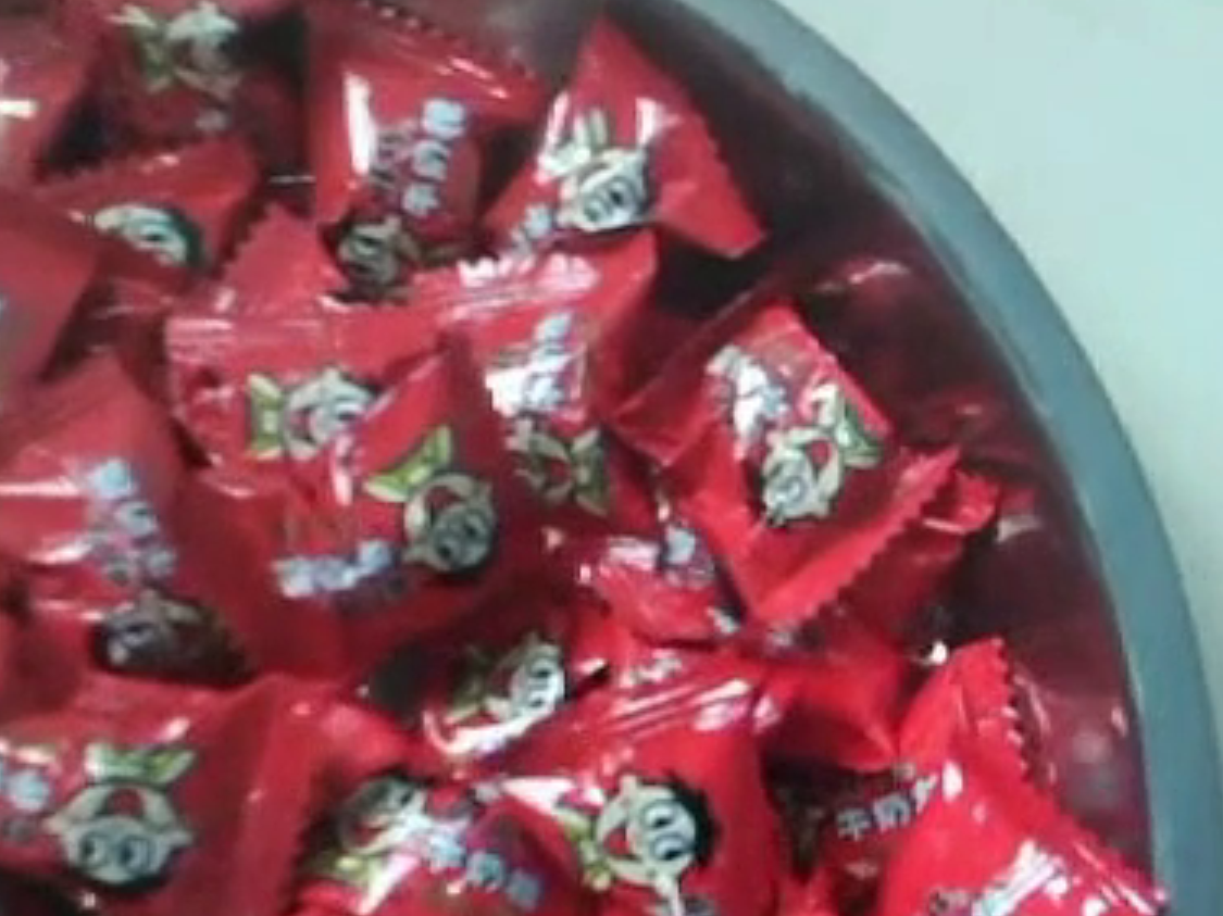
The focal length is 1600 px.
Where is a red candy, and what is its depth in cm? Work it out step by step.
Location: (624, 164)
Endpoints: (541, 127), (756, 244)
Apparent size = √((756 - 541)² + (244 - 127)²) = 245 px
Real size ≈ 2.8 cm
Distance = focal length · real size / apparent size = 1600 · 2.8 / 245 = 18.3 cm
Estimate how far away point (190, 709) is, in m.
0.158
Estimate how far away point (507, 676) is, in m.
0.180
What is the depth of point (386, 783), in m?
0.168
